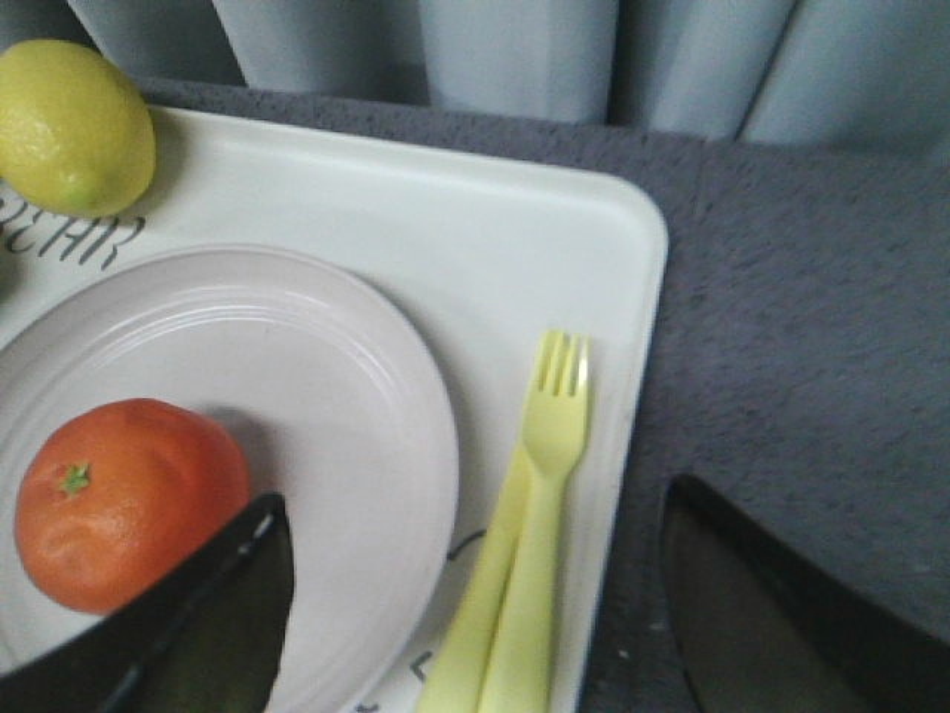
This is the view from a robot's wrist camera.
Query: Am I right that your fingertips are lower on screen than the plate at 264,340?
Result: Yes
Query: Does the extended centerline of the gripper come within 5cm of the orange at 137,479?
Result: No
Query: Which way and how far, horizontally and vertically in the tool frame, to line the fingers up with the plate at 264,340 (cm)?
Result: 8.5cm left / 3.3cm down
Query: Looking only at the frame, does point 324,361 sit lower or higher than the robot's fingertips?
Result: Higher
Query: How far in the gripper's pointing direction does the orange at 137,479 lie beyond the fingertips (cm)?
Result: 8.9cm
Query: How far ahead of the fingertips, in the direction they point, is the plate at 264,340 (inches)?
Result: 7.1in
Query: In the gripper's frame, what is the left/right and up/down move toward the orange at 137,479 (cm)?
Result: 9.9cm left / 4.2cm down
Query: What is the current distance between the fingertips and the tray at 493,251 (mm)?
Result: 200mm
